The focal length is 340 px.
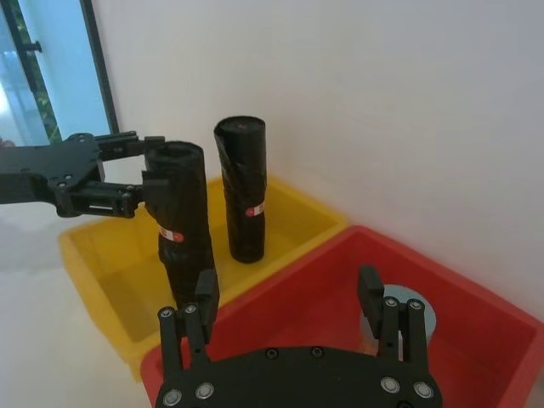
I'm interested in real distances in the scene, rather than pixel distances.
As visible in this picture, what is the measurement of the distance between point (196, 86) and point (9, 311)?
35.6 cm

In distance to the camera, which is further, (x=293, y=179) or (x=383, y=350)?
(x=293, y=179)

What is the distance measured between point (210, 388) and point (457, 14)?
276 millimetres

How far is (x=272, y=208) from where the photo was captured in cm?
42.2

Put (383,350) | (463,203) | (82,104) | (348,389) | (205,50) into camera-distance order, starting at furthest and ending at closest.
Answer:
(82,104) → (205,50) → (463,203) → (383,350) → (348,389)

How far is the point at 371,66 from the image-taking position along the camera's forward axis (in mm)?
295

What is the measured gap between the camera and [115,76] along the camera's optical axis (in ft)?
2.259

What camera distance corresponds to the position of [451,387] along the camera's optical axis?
25.9 centimetres

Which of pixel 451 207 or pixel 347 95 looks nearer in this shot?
pixel 451 207

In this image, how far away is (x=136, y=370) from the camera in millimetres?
217

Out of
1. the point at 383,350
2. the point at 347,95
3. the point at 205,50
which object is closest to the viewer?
the point at 383,350

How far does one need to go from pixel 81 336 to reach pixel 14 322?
6.9cm

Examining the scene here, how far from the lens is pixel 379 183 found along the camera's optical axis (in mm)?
328

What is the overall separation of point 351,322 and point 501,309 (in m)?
0.121

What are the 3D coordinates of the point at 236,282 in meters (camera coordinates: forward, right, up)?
(0.357, -0.039, -0.084)

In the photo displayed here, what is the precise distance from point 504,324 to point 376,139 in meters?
0.182

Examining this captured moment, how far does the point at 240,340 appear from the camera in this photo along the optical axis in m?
0.261

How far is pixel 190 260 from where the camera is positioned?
29.2 cm

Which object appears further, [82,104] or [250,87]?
[82,104]

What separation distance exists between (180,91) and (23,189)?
343 millimetres

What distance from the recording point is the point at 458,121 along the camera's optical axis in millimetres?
258

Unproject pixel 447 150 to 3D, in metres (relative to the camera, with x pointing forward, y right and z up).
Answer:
(0.272, 0.142, 0.044)

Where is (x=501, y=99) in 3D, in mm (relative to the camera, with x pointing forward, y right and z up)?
(233, 160, 73)
